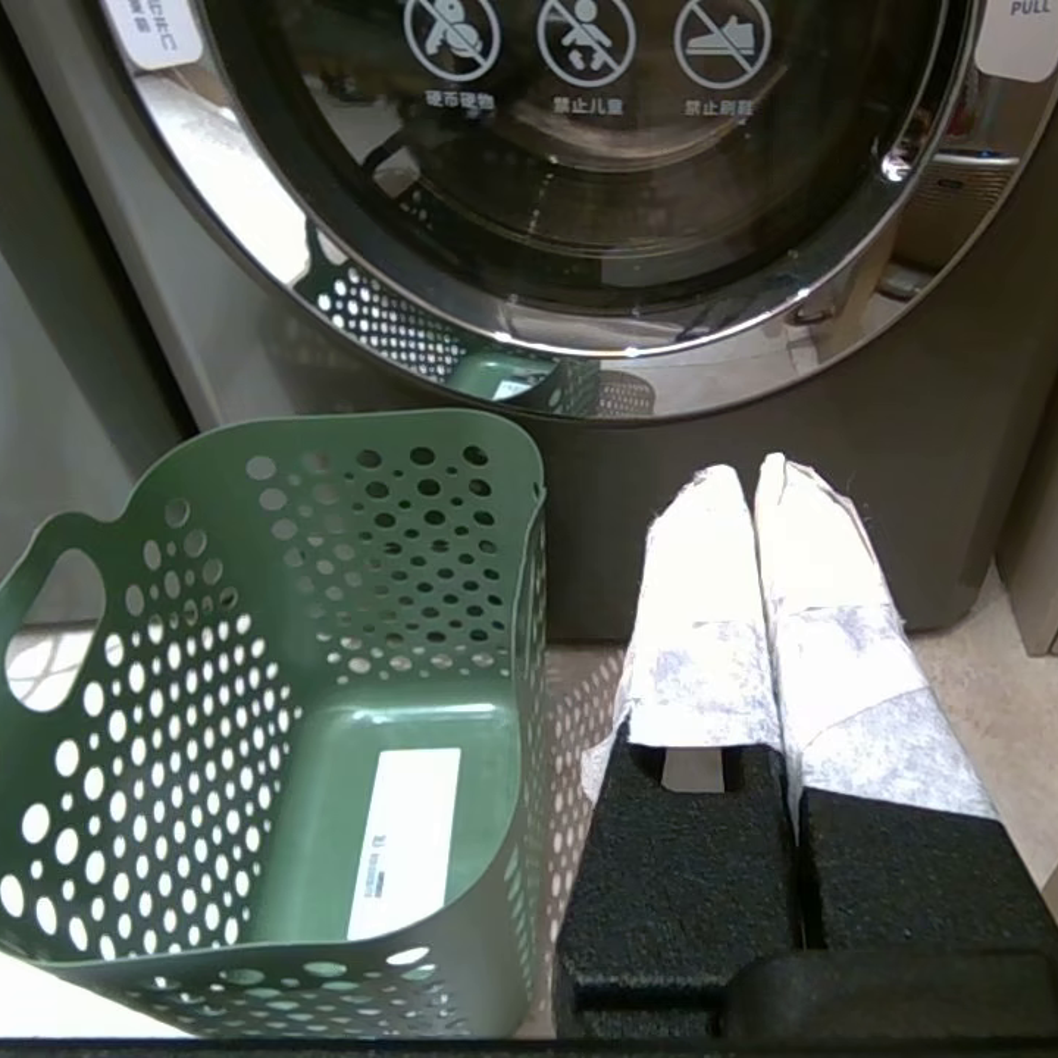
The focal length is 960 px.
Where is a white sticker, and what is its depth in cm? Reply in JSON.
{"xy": [416, 773], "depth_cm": 81.3}
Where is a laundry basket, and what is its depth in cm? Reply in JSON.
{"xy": [253, 850], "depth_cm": 72.2}
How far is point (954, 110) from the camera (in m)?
0.535
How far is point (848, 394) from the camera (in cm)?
69.6
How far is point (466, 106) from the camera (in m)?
0.545
